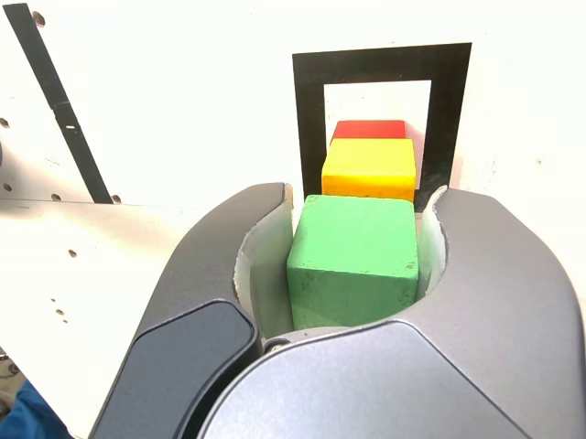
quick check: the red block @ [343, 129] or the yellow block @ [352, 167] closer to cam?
The yellow block

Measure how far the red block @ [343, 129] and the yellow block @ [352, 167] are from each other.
6.1 centimeters

